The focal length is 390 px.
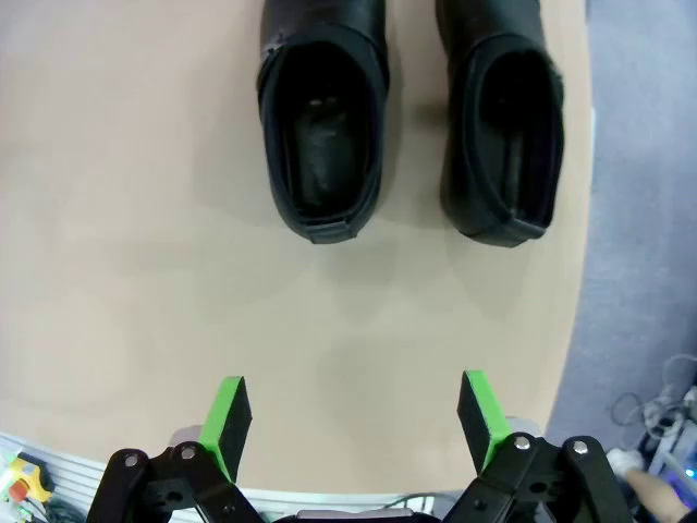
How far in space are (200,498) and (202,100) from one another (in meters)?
0.292

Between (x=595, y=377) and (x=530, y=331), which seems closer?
(x=530, y=331)

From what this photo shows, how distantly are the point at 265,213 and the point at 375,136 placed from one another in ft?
0.430

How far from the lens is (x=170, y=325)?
13.09 inches

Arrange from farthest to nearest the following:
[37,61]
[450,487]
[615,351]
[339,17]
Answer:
1. [615,351]
2. [450,487]
3. [37,61]
4. [339,17]

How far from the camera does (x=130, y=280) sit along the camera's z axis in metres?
0.322

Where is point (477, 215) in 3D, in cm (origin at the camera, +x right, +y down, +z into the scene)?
(7.9, -3.2, 23.3)

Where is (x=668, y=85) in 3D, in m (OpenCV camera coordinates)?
(1.242, -0.708, 1.046)

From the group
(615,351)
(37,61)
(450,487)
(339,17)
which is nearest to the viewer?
(339,17)

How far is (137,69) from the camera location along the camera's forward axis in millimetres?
275

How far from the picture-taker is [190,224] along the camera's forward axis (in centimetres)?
31.0

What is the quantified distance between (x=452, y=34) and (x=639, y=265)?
144.6 centimetres

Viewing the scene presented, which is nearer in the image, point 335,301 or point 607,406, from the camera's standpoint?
point 335,301

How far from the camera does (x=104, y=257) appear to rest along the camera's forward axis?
12.46 inches

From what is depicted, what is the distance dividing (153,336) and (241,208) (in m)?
0.150

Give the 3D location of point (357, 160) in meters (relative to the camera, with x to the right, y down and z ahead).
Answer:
(0.007, -0.082, 0.296)

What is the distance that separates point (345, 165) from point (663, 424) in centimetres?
216.4

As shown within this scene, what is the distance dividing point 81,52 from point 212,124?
0.164m

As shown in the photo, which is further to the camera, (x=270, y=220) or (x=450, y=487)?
(x=450, y=487)

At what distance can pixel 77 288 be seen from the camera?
324 millimetres

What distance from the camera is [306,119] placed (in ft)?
0.941

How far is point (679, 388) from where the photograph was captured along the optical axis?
139.3 centimetres

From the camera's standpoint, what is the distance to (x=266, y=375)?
34.5cm
